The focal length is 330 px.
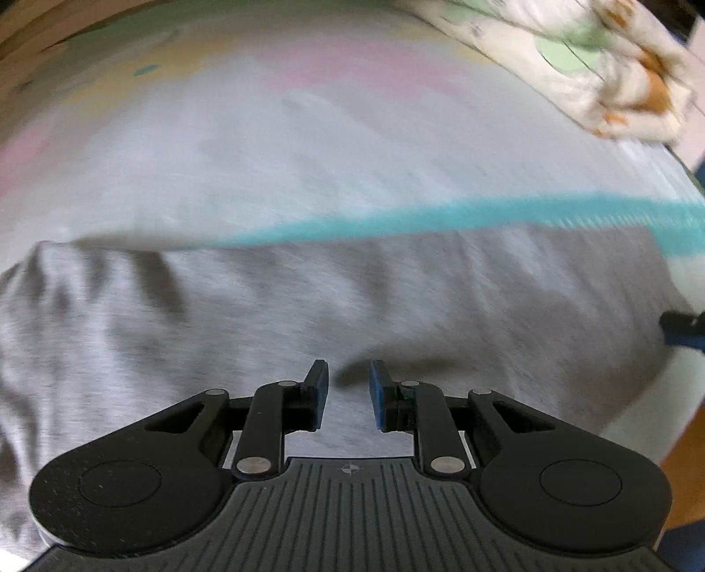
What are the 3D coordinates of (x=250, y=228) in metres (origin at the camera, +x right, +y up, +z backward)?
(-0.081, 0.057, -0.251)

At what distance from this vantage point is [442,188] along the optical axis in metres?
0.30

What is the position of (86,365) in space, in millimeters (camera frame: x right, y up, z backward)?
(-198, -49, -184)

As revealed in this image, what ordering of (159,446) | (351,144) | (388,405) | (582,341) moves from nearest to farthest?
(159,446) → (388,405) → (582,341) → (351,144)

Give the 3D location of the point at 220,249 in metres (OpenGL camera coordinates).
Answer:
(-0.098, 0.038, -0.233)

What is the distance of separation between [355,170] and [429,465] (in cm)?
28.1

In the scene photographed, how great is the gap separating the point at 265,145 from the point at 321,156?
60 mm

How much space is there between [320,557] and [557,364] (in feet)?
0.81

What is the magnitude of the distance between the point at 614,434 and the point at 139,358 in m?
0.38

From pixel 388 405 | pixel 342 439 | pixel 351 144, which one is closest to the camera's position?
pixel 388 405

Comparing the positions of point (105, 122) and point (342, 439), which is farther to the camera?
point (105, 122)

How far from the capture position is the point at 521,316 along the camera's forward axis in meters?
0.24

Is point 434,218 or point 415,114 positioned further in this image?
point 415,114

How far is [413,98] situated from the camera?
0.38 m

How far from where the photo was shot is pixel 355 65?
1.373ft

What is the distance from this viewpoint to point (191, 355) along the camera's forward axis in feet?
0.67

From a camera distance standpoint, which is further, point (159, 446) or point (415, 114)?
point (415, 114)

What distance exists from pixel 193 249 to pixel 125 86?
43.8 centimetres

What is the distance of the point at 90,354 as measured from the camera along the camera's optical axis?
0.19m

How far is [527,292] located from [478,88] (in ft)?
1.29

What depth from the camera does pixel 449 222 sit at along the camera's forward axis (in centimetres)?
27.8

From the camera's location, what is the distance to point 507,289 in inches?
9.91

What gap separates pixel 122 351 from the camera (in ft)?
0.64
